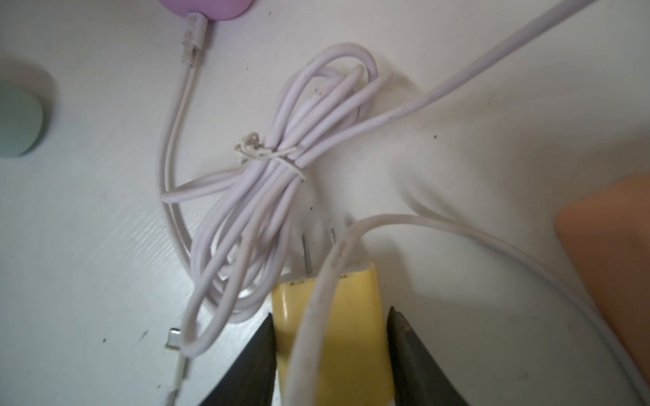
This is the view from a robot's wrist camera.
> Check if the yellow charger plug at (355,309) is closer to camera than the spot at (415,216).
Yes.
> What distance separates the spot at (413,127) from the camera? Give it in m. Roughly is fine.
0.11 m.
> From the camera, how far is the spot at (193,262)? Give it in m. Roughly is fine.
0.10 m.
> What's the distance from my viewpoint to the spot at (144,196)? Give it in m. Roughly is fine.
0.12 m.
> Would the spot at (497,380) be more than 0.04 m from the camera in this shot?
Yes.
> What is the Euclidean distance between the yellow charger plug at (355,309) and the spot at (248,393)? Give it in m. Roughly is fine.
0.04 m.
> what's the real distance the spot at (497,380) to the spot at (193,262)
Give it in m. Roughly is fine.
0.14 m.
